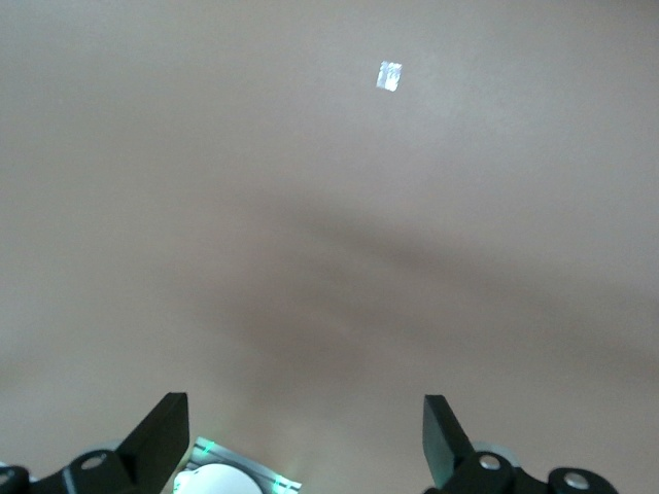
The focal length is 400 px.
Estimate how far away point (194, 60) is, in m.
0.533
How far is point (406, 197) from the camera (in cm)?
52.4
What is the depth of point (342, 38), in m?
0.490
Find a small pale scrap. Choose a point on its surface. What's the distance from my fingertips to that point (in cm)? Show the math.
Where the fingertips would meet: pixel (307, 402), depth: about 16.4 cm
Small pale scrap: pixel (389, 71), depth: about 48.9 cm
Forward = object depth - fingertip depth = 48.9 - 16.4 = 32.5 cm
Right of the fingertips: about 8.1 cm
Down from the fingertips: about -28.4 cm
Total distance = sqrt(forward^2 + right^2 + down^2) = sqrt(32.5^2 + 8.1^2 + (-28.4)^2) = 43.9 cm
